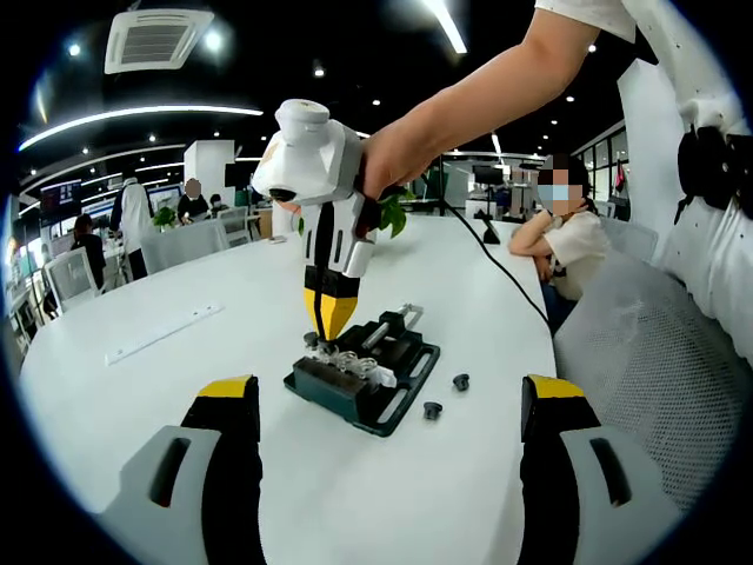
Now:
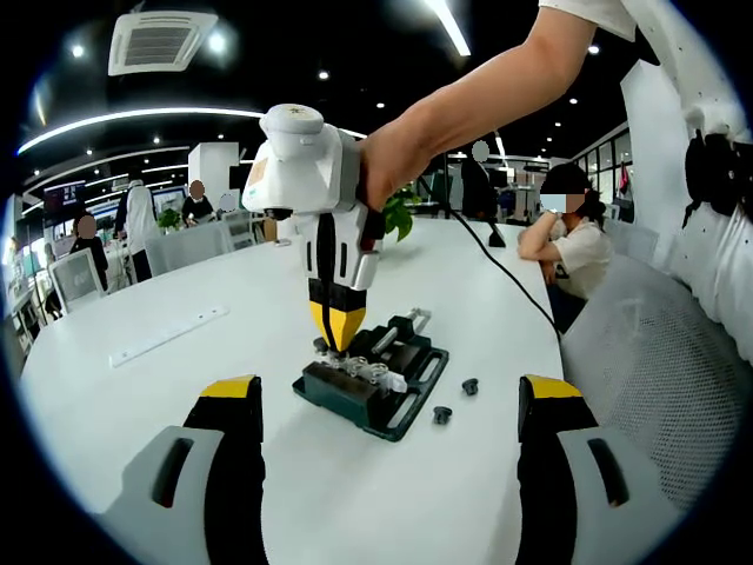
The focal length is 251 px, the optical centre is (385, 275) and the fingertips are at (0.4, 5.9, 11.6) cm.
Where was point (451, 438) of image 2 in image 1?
[442, 433]
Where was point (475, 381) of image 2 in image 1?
[466, 377]
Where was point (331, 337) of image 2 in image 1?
[320, 325]
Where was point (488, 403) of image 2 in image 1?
[480, 399]
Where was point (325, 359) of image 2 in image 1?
[315, 354]
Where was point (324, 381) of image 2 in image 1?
[314, 376]
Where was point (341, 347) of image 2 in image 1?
[330, 335]
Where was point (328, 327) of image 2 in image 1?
[319, 315]
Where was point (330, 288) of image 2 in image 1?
[324, 276]
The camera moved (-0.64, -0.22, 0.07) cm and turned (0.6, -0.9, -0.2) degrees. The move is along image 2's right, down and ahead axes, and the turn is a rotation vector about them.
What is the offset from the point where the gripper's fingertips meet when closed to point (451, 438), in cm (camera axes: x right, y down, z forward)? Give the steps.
Same point in image 1: (442, 433)
Lens distortion: too large to triangulate
Estimated depth ≈ 18.9 cm
Right of the camera ≈ 6.0 cm
Down from the camera ≈ 14.9 cm
Offset = (right, down, depth) − fingertips = (6.0, 14.9, 18.9) − (0.4, 5.9, 11.6) = (5.6, 9.0, 7.3) cm
Between the fingers? no
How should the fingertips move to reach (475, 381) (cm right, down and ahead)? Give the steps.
Same point in image 1: (466, 377)
Lens distortion: too large to triangulate
Estimated depth ≈ 24.4 cm
Right of the camera ≈ 9.9 cm
Down from the camera ≈ 11.6 cm
Offset = (right, down, depth) − fingertips = (9.9, 11.6, 24.4) − (0.4, 5.9, 11.6) = (9.5, 5.7, 12.8) cm
Between the fingers? no
